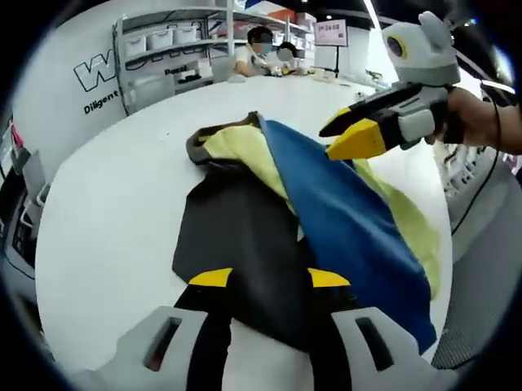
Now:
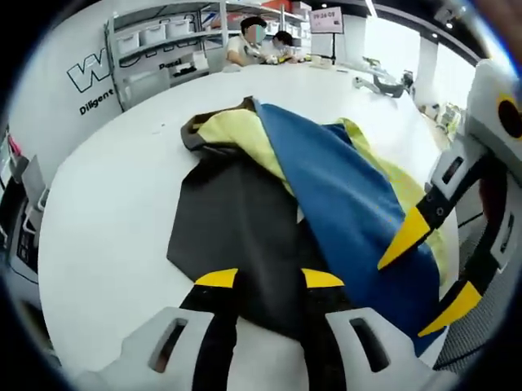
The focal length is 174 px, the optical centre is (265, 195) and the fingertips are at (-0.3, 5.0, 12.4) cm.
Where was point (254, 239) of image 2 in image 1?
[257, 254]
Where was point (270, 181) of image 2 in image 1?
[273, 200]
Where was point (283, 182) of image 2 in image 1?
[286, 202]
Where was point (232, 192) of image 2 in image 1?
[236, 210]
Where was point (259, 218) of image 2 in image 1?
[263, 236]
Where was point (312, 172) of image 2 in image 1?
[314, 191]
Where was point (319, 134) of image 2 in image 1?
[321, 154]
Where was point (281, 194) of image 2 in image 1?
[284, 213]
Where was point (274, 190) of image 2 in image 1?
[277, 209]
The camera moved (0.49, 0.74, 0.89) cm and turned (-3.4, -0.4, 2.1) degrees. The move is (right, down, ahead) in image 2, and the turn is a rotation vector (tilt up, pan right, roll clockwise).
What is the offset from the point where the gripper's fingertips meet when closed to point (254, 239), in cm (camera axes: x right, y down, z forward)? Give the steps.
Match in image 1: (257, 254)
Lens distortion: small
Without the rotation = (257, 254) rotated by (3.4, 0.4, -2.1) degrees = (260, 243)
Shift in x = 260 - 254 = 6 px, too small to triangulate
Depth by eye ≈ 13.8 cm
Right of the camera = (x - centre x) × depth / focal length = (254 - 265) × 13.8 / 174 = -0.9 cm
Down from the camera = (y - centre y) × depth / focal length = (239 - 195) × 13.8 / 174 = 3.5 cm
From the fingertips = (right, down, depth) - fingertips = (-0.9, 3.5, 13.8) - (-0.3, 5.0, 12.4) = (-0.6, -1.5, 1.4) cm
Between the fingers? maybe
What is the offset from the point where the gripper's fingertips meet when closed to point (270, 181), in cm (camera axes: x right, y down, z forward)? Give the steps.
Match in image 1: (273, 200)
Lens distortion: small
Without the rotation = (273, 200) rotated by (3.4, 0.4, -2.1) degrees = (274, 189)
Shift in y = 189 - 181 = 8 px, too small to triangulate
Depth by eye ≈ 18.1 cm
Right of the camera = (x - centre x) × depth / focal length = (270 - 265) × 18.1 / 174 = 0.5 cm
Down from the camera = (y - centre y) × depth / focal length = (181 - 195) × 18.1 / 174 = -1.5 cm
From the fingertips = (right, down, depth) - fingertips = (0.5, -1.5, 18.1) - (-0.3, 5.0, 12.4) = (0.8, -6.5, 5.7) cm
Between the fingers? no
